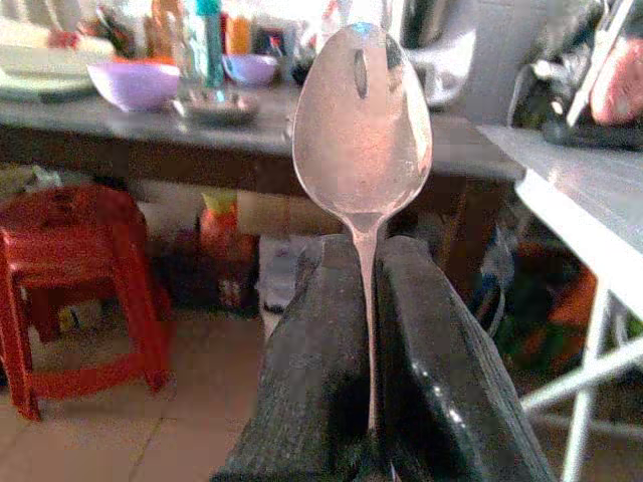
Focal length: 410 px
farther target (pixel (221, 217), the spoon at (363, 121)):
pixel (221, 217)
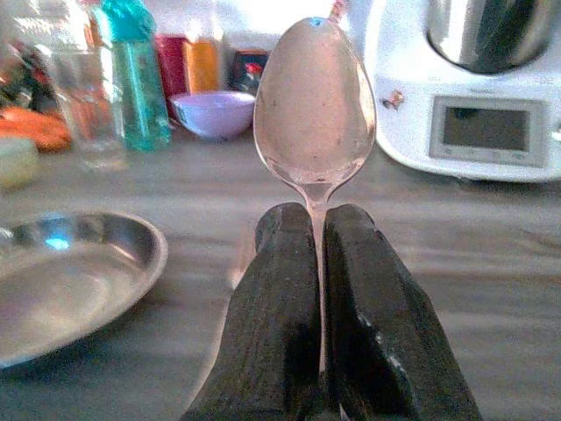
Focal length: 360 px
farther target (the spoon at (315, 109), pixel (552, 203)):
pixel (552, 203)
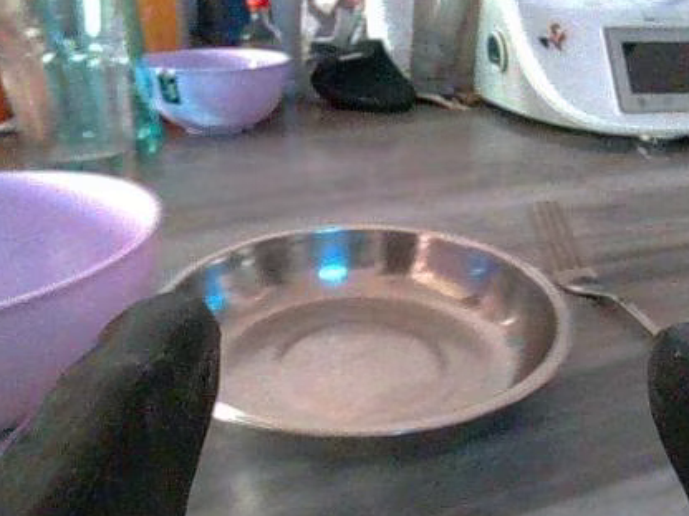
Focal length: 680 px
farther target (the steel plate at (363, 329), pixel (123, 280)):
the steel plate at (363, 329)
